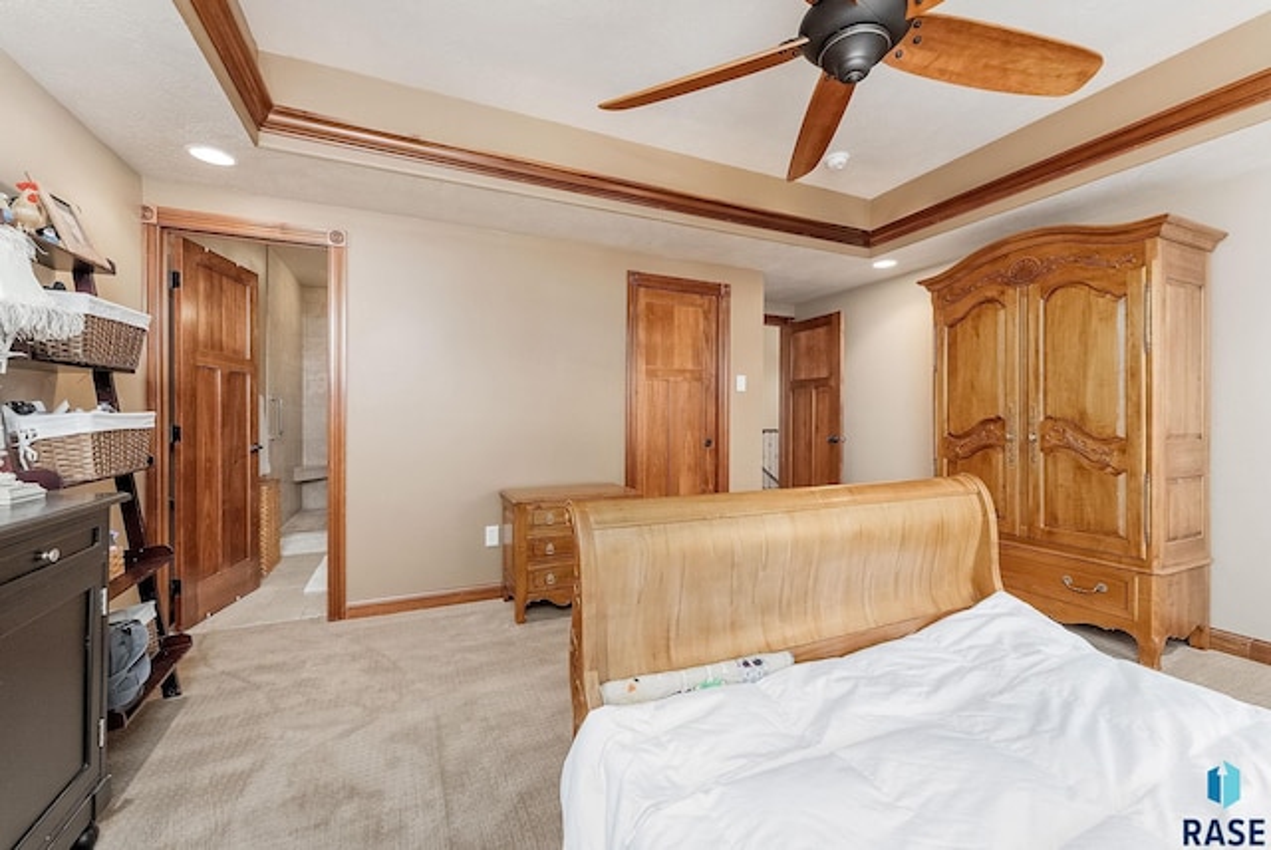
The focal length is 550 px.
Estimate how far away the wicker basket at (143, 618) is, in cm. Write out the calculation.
Endpoints: (151, 600), (151, 655)
True size: about 21.2 cm
Size in pixels = 655 - 600 = 55 px
Depth = focal length * true size / size in pixels = 550 * 21.2 / 55 = 212.0 cm
